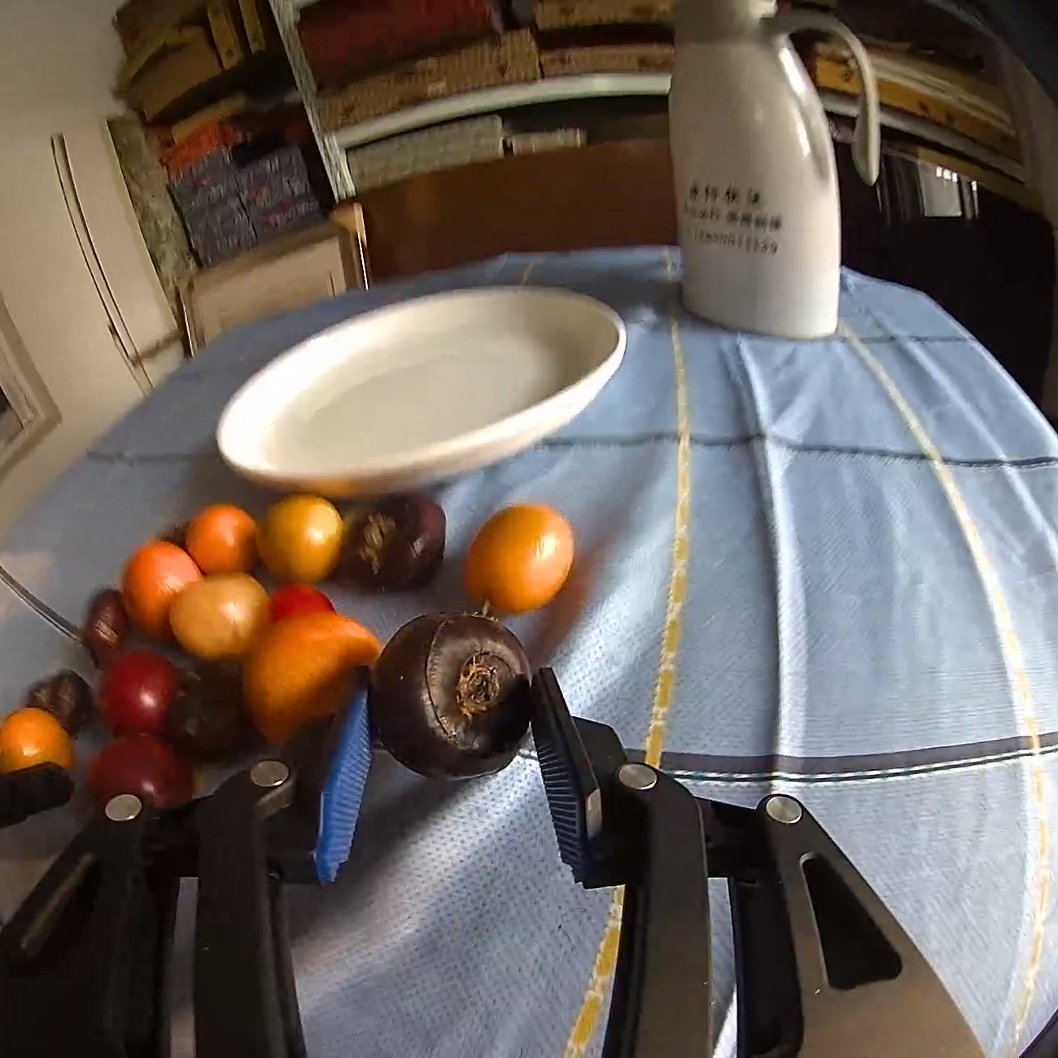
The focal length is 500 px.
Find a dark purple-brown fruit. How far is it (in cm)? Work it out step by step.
Position in the image: (452, 692)
Edges: (446, 778), (451, 613)
Apparent span = sqrt((451 - 446)**2 + (778 - 613)**2) = 165 px
Actual span ~ 4.0 cm
Depth = focal length * actual span / apparent span = 500 * 4.0 / 165 = 12.1 cm
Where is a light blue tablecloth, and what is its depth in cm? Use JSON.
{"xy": [818, 530], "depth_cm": 17.0}
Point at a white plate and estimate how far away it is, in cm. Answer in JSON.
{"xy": [289, 455], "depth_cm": 29.1}
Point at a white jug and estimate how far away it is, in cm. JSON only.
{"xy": [754, 203], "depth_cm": 23.3}
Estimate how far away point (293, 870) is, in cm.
6.3
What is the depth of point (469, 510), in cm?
22.7
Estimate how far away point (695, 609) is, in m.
0.162
